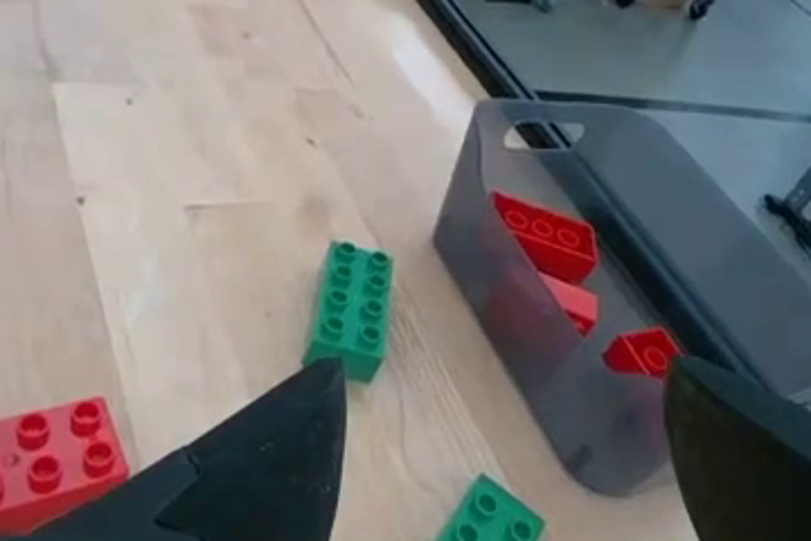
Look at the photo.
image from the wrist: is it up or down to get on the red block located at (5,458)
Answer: Down.
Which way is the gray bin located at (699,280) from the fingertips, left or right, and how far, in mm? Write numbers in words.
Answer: Right by one hundred thirty-seven millimetres.
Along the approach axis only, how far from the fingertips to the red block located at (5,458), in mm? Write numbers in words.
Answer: Ninety-three millimetres.
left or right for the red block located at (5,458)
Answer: Left.
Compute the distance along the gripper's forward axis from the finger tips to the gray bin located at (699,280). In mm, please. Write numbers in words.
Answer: Two hundred eighty-two millimetres.
